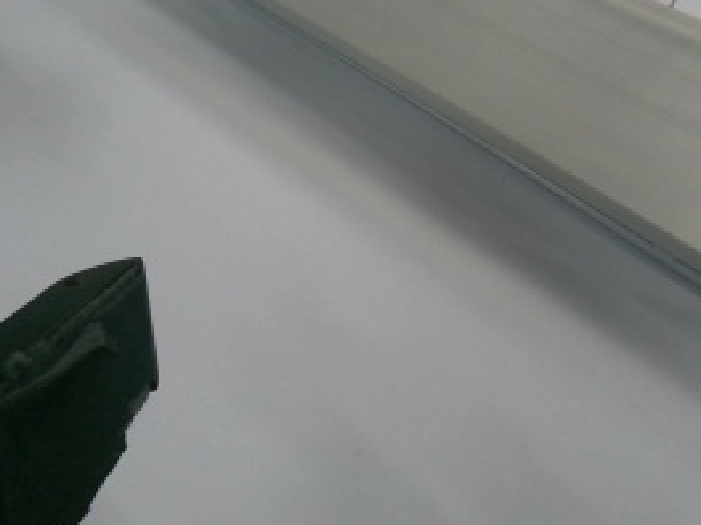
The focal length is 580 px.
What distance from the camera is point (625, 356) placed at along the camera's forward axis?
0.660 feet

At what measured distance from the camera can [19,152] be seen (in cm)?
27.5

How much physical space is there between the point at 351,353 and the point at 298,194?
8.0cm

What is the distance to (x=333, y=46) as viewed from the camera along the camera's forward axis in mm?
303

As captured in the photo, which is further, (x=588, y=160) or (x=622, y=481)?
(x=588, y=160)

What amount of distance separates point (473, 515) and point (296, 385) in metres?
0.071

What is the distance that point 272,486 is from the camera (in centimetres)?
18.3

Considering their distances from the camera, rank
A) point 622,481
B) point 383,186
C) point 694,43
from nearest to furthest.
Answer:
point 622,481 < point 383,186 < point 694,43

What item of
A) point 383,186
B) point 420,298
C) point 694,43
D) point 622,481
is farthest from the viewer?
point 694,43

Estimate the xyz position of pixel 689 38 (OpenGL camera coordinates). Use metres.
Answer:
(0.179, 0.118, -0.289)

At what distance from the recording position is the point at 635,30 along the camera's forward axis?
0.963ft

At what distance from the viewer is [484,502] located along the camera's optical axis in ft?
0.579

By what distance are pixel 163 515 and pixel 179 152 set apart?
159 millimetres

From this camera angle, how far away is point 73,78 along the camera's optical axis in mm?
307

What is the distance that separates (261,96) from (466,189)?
11.7 centimetres

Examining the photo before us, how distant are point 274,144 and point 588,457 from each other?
18.5 centimetres

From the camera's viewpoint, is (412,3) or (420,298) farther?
(412,3)

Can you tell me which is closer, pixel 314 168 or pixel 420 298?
pixel 420 298

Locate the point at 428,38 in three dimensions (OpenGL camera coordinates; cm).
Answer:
(4.1, 11.7, -29.4)

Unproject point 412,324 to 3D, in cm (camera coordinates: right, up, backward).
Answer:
(2.3, -2.3, -21.3)

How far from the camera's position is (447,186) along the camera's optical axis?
0.252 meters

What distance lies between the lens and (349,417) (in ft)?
0.638

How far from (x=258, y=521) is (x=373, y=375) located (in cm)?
5.8
